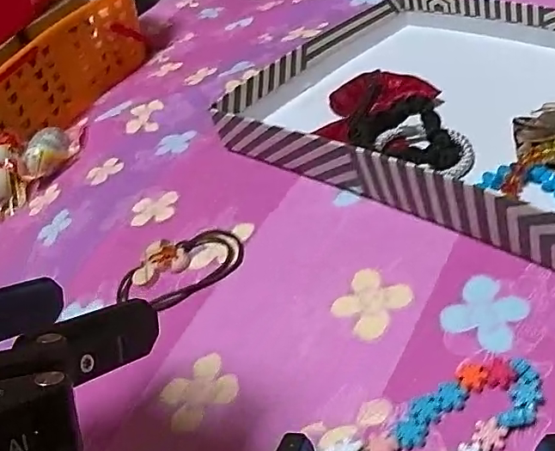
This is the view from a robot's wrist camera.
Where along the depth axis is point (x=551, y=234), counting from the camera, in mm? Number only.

200

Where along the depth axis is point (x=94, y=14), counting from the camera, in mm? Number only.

596

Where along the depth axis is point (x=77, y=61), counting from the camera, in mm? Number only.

610

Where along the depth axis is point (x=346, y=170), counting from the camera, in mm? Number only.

294

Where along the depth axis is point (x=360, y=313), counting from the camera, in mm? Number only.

239

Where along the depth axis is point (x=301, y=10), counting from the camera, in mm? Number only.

629

